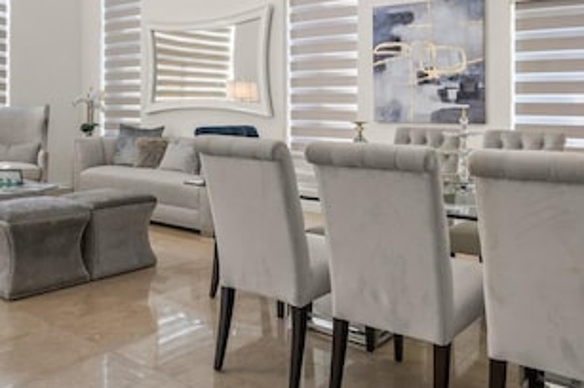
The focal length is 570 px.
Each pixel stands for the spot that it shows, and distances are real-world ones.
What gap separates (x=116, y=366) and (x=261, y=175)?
3.52 feet

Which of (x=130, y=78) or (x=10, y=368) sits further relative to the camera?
(x=130, y=78)

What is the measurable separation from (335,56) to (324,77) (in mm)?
224

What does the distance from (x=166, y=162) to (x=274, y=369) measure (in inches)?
140

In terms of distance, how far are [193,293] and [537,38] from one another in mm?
3000

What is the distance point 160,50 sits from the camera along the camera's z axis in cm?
644

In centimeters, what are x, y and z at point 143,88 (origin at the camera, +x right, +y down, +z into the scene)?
(-173, -127, 669)

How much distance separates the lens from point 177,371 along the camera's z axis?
8.01ft

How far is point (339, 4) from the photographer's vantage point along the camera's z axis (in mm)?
4938

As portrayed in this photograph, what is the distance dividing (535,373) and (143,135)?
4815 millimetres

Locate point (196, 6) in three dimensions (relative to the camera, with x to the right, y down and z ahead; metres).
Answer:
(-1.02, -2.04, 6.01)

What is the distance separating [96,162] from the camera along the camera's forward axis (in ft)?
19.8

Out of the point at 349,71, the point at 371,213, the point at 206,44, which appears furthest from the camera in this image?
the point at 206,44

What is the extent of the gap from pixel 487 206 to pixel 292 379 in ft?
3.52

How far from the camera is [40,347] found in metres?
2.71

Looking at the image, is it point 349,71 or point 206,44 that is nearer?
point 349,71

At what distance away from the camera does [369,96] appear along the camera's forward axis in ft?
15.8

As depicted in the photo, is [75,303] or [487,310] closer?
[487,310]

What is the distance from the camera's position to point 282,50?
17.5ft

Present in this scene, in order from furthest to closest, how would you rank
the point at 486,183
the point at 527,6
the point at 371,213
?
the point at 527,6
the point at 371,213
the point at 486,183

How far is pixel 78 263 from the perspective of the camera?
3.58 m

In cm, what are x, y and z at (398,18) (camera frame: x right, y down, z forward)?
(90, -148, 456)

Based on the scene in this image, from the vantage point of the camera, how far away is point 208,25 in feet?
19.3
